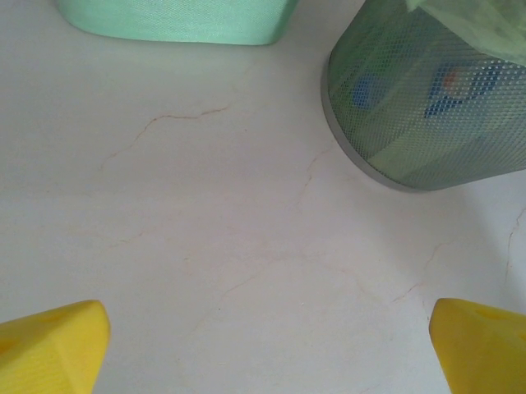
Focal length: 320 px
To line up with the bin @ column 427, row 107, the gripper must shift right.
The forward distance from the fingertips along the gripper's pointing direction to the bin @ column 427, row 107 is 7.0 inches.
